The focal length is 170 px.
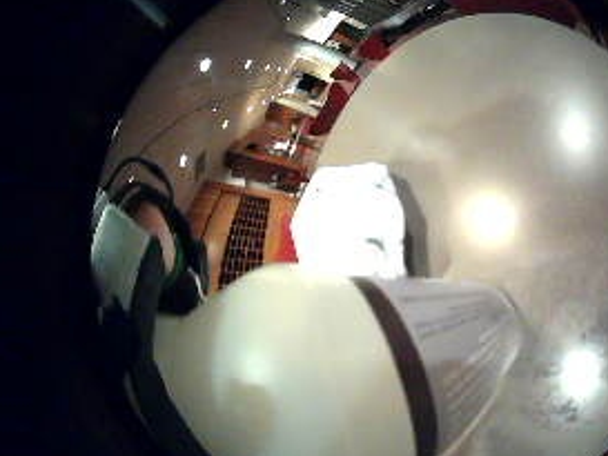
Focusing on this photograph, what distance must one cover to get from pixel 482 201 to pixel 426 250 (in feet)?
0.249

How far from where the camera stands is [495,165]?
74mm

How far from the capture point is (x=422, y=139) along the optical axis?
0.161 meters

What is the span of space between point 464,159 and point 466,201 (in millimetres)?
45

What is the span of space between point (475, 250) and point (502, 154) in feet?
0.300

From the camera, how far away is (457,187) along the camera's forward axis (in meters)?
0.113

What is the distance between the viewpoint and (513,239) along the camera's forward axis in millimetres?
58

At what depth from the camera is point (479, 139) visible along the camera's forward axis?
8.7 cm

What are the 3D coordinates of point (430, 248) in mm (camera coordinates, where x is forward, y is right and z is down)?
(136, 125, 19)

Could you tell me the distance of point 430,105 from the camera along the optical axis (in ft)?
0.479

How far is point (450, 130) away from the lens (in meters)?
0.120

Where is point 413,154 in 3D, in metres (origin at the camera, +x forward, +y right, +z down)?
(0.174, 0.130, -0.099)

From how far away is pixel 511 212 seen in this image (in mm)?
61

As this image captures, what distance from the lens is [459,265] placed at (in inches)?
4.01

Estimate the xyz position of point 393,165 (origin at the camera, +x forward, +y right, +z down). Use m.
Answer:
(0.209, 0.120, -0.092)
